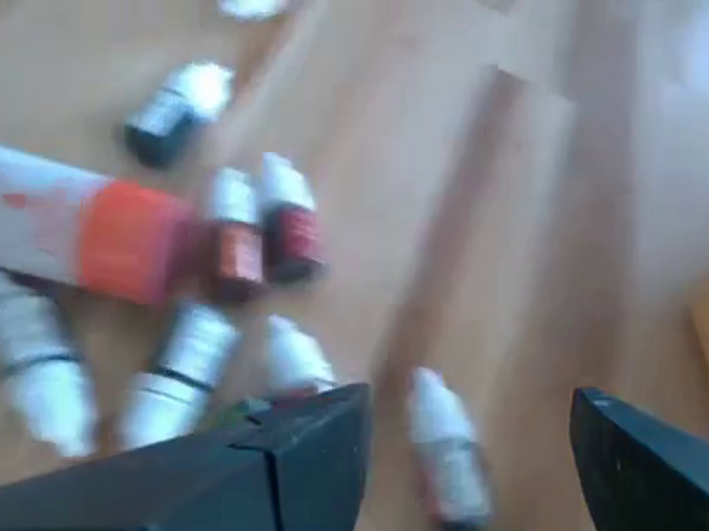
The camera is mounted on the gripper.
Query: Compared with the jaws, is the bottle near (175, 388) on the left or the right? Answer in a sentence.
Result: From the hand's current position, the bottle near (175, 388) is to the left.
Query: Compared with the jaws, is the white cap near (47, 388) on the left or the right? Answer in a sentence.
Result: From the hand's current position, the white cap near (47, 388) is to the left.
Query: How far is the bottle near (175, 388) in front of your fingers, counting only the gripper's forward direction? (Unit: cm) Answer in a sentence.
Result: Ignoring sideways offset, the bottle near (175, 388) is ahead of the fingertips along the gripper's axis by 4.4 cm.
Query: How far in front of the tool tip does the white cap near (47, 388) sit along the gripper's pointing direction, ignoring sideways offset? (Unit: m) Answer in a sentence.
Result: In the gripper's forward direction, the gap from the tips to the white cap near (47, 388) measures 0.036 m.
